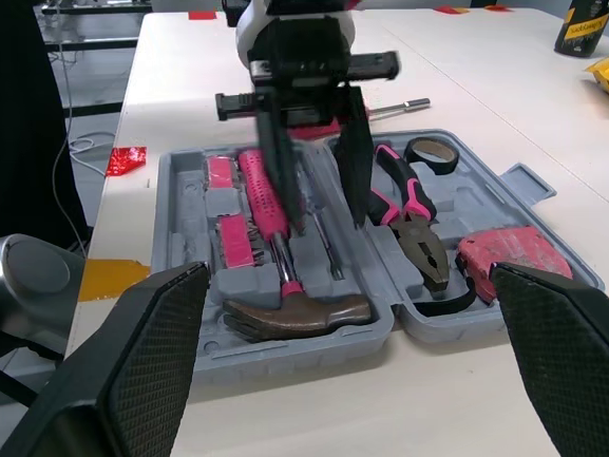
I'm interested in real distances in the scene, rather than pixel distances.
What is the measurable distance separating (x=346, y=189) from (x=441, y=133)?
18.3 centimetres

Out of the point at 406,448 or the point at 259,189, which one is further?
the point at 259,189

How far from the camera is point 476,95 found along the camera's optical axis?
0.486 m

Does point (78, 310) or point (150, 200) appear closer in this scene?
point (78, 310)

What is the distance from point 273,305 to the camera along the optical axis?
225 millimetres

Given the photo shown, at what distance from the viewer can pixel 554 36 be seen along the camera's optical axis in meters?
0.703

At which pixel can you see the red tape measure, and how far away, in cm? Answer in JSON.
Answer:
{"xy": [515, 248], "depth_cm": 24.7}

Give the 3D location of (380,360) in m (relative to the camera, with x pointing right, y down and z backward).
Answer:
(0.040, 0.068, -0.210)

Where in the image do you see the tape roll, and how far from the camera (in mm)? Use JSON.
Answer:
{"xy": [434, 149], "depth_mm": 344}

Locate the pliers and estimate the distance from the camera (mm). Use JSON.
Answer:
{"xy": [408, 212], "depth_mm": 275}

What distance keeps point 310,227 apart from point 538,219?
15.6 centimetres

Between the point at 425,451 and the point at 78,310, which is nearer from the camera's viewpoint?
the point at 425,451

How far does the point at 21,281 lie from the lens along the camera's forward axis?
0.346 meters

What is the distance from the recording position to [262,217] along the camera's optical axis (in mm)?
267

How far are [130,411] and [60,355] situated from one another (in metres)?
0.405

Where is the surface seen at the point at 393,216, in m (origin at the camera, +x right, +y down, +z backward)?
(0.059, -0.008, -0.270)

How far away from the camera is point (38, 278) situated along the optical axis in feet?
1.188

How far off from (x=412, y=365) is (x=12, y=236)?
0.354m

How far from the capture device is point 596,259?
0.890 ft

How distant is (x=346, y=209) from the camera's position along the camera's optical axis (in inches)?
10.87
